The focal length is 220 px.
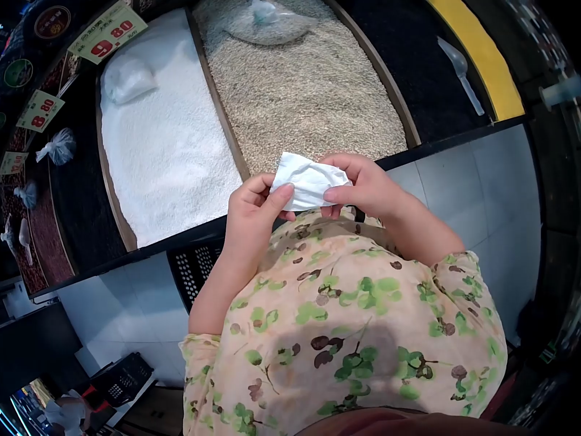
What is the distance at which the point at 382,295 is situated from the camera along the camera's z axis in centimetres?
20.7

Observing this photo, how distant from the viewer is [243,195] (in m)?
0.25

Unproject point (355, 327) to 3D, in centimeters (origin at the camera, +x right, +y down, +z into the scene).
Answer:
(6.7, 10.7, 19.5)

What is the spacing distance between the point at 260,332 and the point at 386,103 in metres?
0.56

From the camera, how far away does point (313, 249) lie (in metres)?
0.33

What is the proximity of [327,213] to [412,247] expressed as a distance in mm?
145

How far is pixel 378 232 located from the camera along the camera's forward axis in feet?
1.27

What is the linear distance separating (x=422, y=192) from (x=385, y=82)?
1088 mm

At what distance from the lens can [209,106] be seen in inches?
17.44

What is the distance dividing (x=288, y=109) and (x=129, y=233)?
0.55 metres

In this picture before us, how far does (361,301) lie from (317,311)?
0.160ft

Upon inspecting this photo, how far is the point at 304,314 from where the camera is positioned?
0.23 m

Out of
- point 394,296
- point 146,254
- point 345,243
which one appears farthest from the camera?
point 146,254

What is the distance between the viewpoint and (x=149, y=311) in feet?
4.94

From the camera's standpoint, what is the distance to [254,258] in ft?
0.86

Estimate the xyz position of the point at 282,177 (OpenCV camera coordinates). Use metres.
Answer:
(-0.009, -0.045, 0.243)

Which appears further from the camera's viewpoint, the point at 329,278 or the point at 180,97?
the point at 180,97

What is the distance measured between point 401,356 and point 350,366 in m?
0.05

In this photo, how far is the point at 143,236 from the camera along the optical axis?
528mm

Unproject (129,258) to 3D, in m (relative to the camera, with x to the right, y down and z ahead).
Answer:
(-0.466, 0.121, 0.516)

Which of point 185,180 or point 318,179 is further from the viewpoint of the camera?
point 185,180

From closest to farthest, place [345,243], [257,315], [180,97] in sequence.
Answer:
1. [257,315]
2. [345,243]
3. [180,97]

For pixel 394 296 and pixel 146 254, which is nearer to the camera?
pixel 394 296
